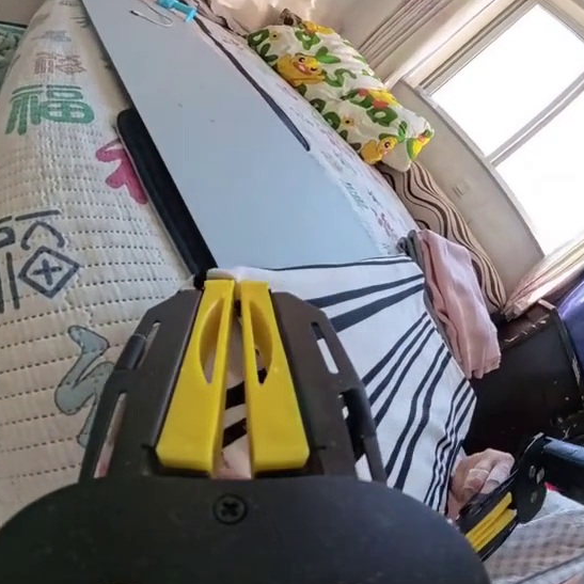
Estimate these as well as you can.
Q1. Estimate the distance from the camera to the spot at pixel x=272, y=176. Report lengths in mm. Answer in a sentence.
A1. The z-distance from the camera to the spot at pixel x=272, y=176 is 522mm.

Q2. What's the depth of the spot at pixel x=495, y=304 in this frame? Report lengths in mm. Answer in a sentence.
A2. The spot at pixel x=495, y=304 appears at a camera distance of 1756mm.

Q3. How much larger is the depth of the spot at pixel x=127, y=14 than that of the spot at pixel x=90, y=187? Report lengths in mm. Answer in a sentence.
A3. The front-to-back separation from the spot at pixel x=90, y=187 back to the spot at pixel x=127, y=14 is 327mm.

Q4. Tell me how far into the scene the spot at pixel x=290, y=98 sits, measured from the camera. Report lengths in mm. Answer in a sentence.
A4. The spot at pixel x=290, y=98 is at a depth of 1301mm.

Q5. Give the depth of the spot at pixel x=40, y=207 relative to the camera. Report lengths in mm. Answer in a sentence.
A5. The camera is separated from the spot at pixel x=40, y=207 by 189mm.

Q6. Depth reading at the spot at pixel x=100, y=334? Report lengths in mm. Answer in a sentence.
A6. The z-distance from the camera to the spot at pixel x=100, y=334 is 179mm.

